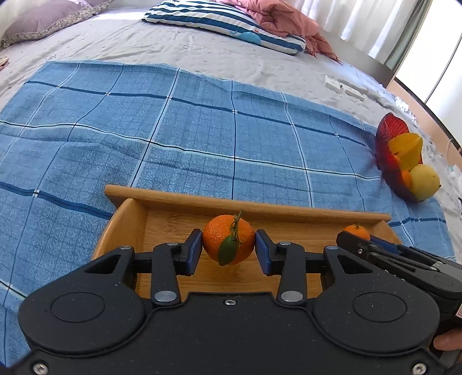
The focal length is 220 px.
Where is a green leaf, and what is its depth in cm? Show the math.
Location: (228, 247)
Edges: (218, 248), (236, 253)
Size in the image = √((236 - 218)² + (253 - 248)²) = 19 px
Real size ≈ 1.1 cm
Distance from the camera = focal length · real size / size in the image = 220 · 1.1 / 19 = 12.7 cm
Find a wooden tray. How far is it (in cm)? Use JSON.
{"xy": [146, 219], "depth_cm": 18.6}
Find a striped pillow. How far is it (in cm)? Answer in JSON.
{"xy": [217, 17], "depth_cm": 66.9}
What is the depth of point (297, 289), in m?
0.06
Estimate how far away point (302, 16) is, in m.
0.79
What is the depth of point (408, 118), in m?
0.83
